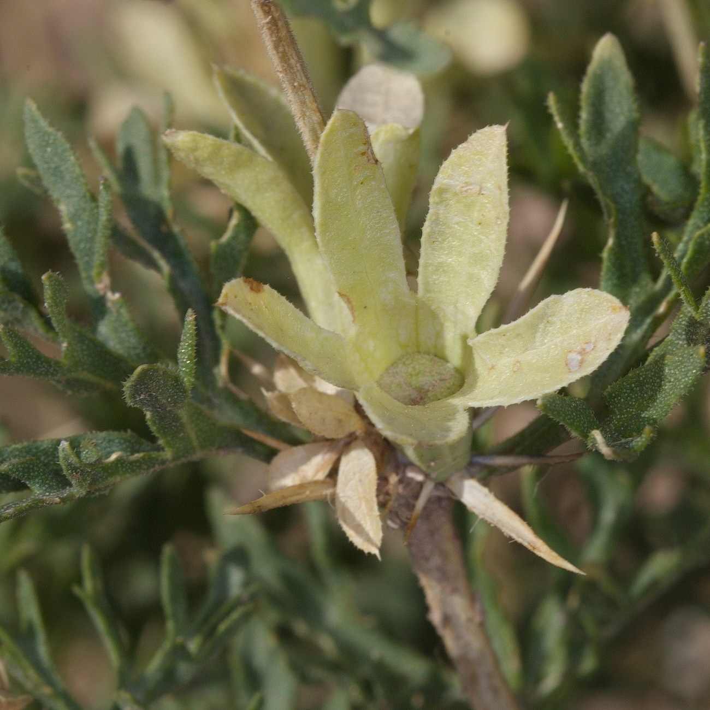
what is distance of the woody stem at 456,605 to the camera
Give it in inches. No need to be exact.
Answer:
4 inches.
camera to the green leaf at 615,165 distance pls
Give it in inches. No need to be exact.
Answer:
4 inches.
